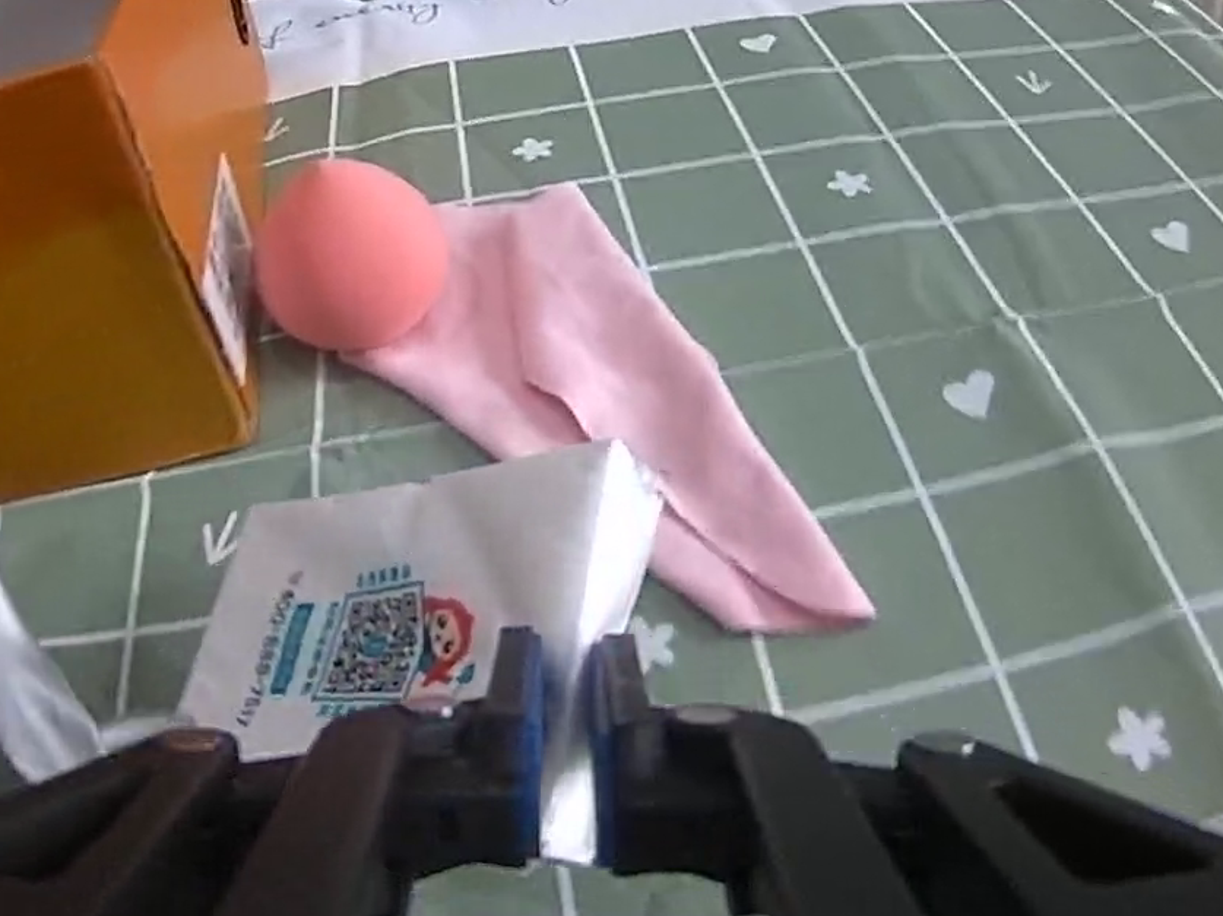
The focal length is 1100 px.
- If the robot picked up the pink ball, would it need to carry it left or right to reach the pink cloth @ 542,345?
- right
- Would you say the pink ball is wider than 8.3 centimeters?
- nope
